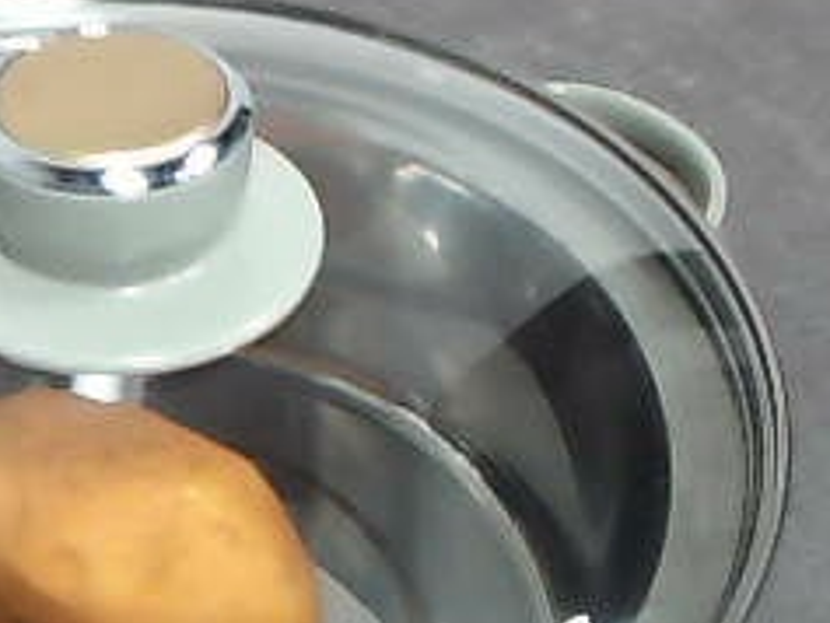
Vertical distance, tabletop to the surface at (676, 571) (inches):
5
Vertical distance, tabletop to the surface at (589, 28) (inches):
0
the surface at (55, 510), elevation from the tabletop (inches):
4
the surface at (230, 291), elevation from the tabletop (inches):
7
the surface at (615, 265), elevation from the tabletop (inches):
5
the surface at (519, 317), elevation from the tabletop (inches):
4
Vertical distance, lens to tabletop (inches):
13
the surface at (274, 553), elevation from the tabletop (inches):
4
